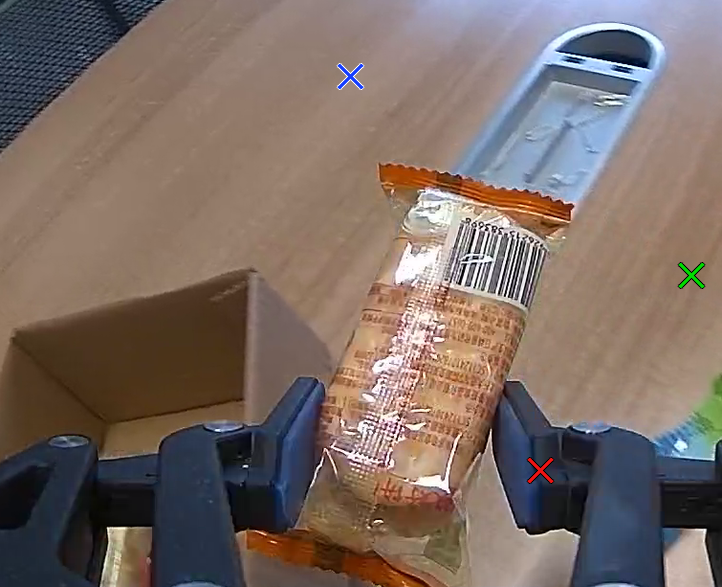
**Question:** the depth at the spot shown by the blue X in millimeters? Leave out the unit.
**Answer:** 570

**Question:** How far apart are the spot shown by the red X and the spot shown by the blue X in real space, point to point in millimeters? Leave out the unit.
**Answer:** 515

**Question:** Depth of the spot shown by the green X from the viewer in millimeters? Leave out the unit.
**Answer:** 350

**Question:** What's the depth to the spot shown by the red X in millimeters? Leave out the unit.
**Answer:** 99

